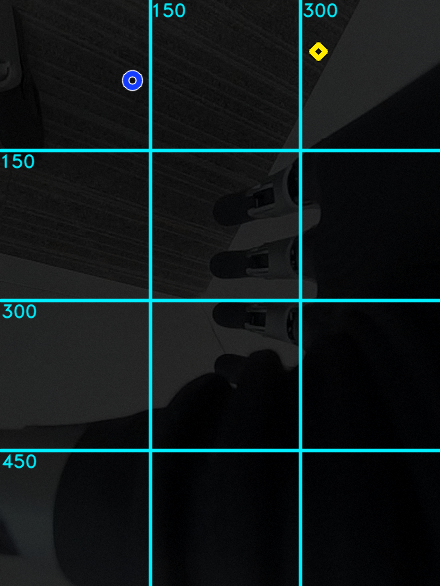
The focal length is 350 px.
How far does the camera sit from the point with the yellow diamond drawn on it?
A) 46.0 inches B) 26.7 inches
B

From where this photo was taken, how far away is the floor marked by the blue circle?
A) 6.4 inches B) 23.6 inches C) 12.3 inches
B

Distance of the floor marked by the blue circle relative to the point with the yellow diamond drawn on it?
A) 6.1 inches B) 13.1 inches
B

